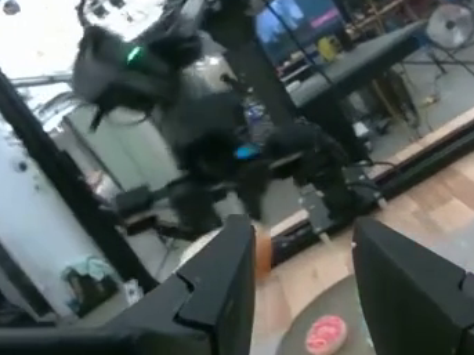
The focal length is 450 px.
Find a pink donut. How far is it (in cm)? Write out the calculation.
Position in the image: (325, 337)
Edges: (307, 335), (346, 335)
Apparent size = 346 - 307 = 39 px
True size ~ 4.3 cm
Distance = focal length * true size / apparent size = 450 * 4.3 / 39 = 49.6 cm
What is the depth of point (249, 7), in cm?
66.3
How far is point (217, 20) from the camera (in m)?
0.646
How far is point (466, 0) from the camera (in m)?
4.253
